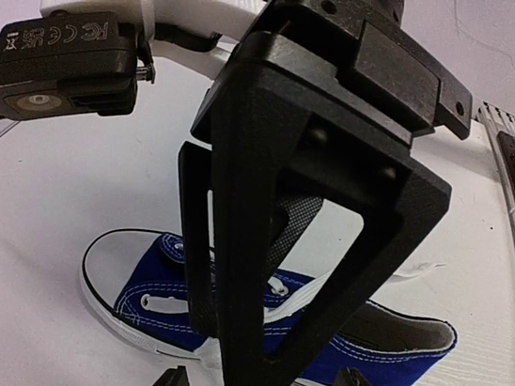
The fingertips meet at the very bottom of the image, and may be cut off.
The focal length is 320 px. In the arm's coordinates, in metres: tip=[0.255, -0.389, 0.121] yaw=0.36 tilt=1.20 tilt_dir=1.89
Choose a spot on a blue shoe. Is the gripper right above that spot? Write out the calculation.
Blue shoe: pixel (132, 268)
Spot straight below the gripper: (266, 381)
Gap right in the picture ~ -0.081 m
Gap up in the picture ~ 0.086 m
Picture right, in the arm's axes = (cos(yaw), sin(yaw)) = (cos(0.36), sin(0.36)) = (0.936, 0.352)
Picture up, in the arm's axes = (-sin(yaw), cos(yaw)) = (-0.352, 0.936)
Move = gap right * picture right + gap up * picture up = -0.081 * (0.936, 0.352) + 0.086 * (-0.352, 0.936) = (-0.106, 0.052) m
Goal = tip + move = (0.255, -0.389) + (-0.106, 0.052) = (0.149, -0.337) m
Length of the move = sqrt((-0.106)**2 + 0.052**2) = 0.118 m
Lined up (within 0.02 m)? 0.118 >= 0.02, so no
